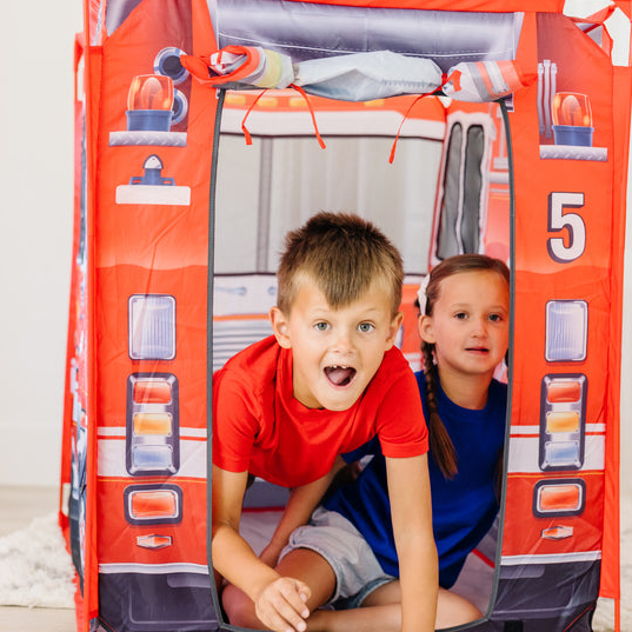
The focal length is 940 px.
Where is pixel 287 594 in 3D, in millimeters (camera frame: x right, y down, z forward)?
(-40, 404, 1381)

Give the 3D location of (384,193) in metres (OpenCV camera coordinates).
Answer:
(0.18, -0.32, 2.48)

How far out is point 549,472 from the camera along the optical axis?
1564mm

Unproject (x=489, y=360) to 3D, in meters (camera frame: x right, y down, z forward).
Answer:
(0.33, 0.09, 1.79)

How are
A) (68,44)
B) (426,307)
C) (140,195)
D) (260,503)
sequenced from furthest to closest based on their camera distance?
(68,44) > (260,503) > (426,307) > (140,195)

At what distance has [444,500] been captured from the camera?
183 cm

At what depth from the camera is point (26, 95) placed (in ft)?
9.05

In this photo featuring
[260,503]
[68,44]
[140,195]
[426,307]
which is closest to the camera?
[140,195]

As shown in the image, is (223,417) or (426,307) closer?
(223,417)

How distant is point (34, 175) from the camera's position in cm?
278

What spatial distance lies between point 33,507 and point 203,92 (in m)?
1.54

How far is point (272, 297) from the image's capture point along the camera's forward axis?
2.41m

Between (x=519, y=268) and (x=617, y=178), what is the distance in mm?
231

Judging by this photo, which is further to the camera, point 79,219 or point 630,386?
point 630,386

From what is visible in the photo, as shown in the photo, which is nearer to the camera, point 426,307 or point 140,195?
point 140,195

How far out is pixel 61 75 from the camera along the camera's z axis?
275 centimetres

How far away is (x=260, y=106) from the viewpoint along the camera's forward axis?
232cm

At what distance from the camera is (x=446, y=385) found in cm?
187

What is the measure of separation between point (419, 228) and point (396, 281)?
0.97 meters

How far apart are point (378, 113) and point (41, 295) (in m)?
1.17

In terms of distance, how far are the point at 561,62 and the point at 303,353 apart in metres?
0.63

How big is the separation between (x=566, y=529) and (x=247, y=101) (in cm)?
125

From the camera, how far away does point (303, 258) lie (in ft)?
5.01
